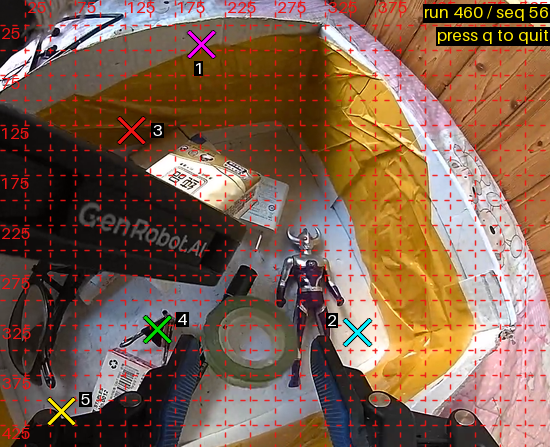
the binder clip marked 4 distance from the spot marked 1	17.9 centimeters.
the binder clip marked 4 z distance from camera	15.8 centimeters.
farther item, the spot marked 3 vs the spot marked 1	The spot marked 3.
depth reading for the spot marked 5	13.9 centimeters.
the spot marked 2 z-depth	21.0 centimeters.
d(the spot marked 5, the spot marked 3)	21.2 centimeters.
